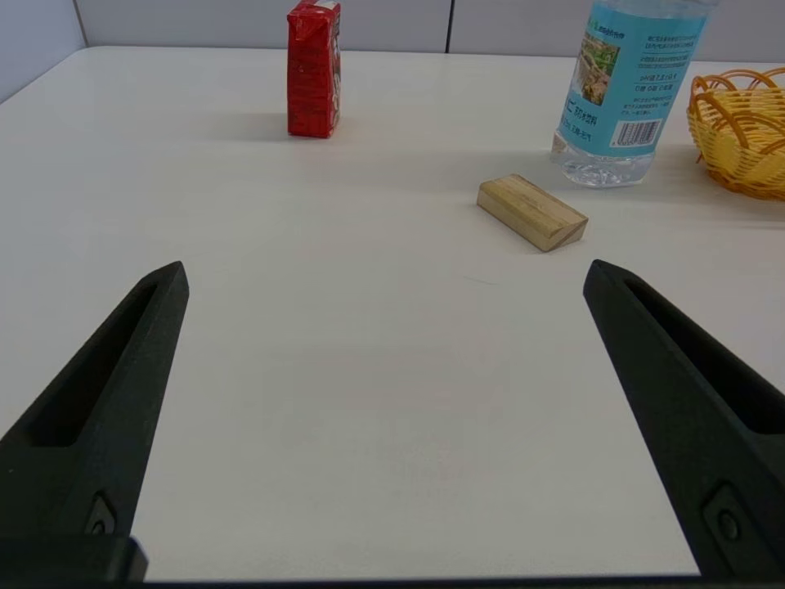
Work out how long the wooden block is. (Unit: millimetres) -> ~66 millimeters
